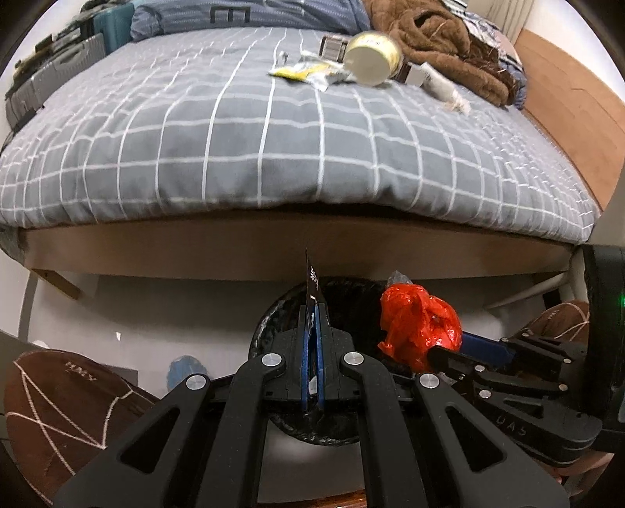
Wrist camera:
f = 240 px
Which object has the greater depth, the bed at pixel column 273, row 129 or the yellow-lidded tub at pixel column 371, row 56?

The yellow-lidded tub

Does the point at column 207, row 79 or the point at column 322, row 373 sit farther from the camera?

The point at column 207, row 79

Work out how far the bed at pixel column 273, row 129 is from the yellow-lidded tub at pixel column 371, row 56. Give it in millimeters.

195 mm

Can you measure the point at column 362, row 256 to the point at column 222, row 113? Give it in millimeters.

257 mm

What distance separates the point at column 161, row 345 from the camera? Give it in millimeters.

526 mm

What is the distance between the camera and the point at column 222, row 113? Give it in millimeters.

176 mm

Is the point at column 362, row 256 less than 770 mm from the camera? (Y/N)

Y

